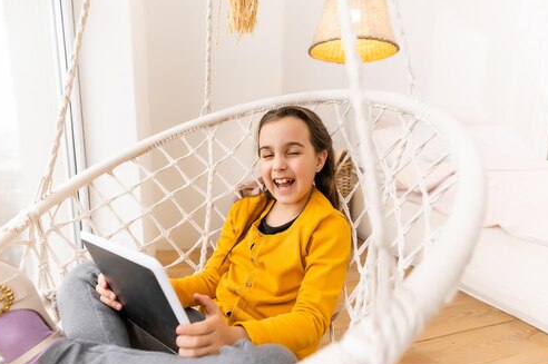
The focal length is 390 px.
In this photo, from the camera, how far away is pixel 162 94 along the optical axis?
1.72 m

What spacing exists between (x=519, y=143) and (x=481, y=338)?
1324 millimetres

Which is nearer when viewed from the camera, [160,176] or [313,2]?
[160,176]

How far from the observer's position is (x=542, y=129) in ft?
7.05

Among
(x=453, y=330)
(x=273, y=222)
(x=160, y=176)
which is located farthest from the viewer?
(x=160, y=176)

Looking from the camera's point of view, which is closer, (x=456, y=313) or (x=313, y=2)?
(x=456, y=313)

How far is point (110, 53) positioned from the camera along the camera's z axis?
4.05 ft

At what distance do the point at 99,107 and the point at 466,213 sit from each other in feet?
3.96

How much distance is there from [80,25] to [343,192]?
1.43 m

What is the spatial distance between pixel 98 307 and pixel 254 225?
33 cm

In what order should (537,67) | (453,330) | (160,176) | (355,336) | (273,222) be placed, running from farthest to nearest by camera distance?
(537,67) → (160,176) → (453,330) → (273,222) → (355,336)

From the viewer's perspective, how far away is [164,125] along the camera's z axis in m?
1.74

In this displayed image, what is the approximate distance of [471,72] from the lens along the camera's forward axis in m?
2.18

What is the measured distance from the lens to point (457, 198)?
0.37 meters

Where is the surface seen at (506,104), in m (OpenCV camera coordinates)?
(1.31, -0.44, 2.18)

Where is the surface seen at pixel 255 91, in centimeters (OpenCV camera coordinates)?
(-9, -43, 188)

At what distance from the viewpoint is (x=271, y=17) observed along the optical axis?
185 cm

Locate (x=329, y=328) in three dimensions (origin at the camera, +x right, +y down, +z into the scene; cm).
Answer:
(11, 29, 75)

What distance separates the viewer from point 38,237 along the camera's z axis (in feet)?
2.15

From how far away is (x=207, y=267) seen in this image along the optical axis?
0.83 meters

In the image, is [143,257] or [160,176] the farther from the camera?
[160,176]

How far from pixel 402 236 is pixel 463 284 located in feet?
3.52

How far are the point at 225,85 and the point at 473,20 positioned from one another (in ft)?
4.69
